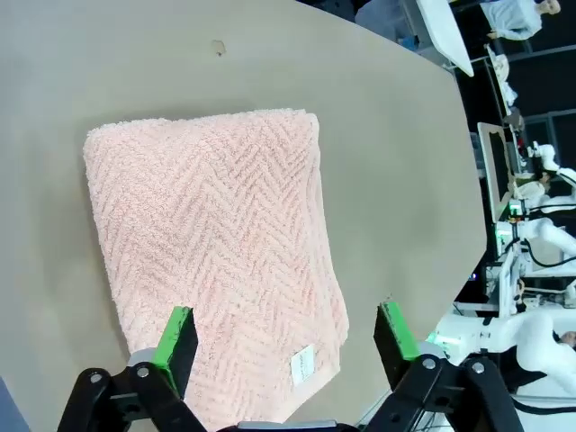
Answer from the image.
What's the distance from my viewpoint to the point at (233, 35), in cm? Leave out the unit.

30.3

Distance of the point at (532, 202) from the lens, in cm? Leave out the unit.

218.1

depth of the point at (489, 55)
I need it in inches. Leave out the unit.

134.3

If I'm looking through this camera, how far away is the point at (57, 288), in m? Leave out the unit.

0.183

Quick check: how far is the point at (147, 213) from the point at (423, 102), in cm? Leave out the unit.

65.1

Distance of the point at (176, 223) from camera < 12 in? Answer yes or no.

yes

